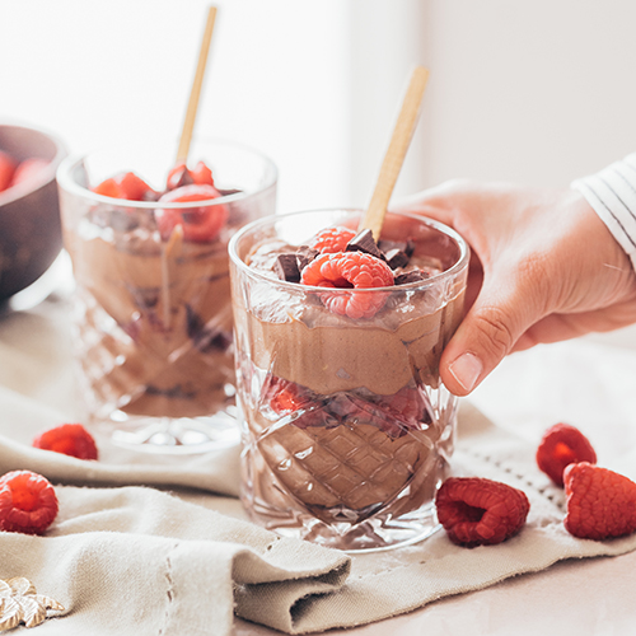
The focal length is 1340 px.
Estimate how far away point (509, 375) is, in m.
0.550
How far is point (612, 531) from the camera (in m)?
0.418
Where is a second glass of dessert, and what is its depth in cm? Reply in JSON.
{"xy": [346, 373], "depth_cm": 39.2}
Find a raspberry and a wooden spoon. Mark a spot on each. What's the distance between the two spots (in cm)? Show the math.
Raspberry: at (480, 510), depth ≈ 42.8 cm
Wooden spoon: at (396, 153), depth ≈ 44.1 cm
Gap across the image ≈ 11.9 cm
Depth gap = 44.1 − 42.8 = 1.3 cm
Straight-line distance = √(gap across the image² + depth gap²) = √(11.9² + 1.3²) = 12.0 cm
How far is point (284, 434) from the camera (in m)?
0.411
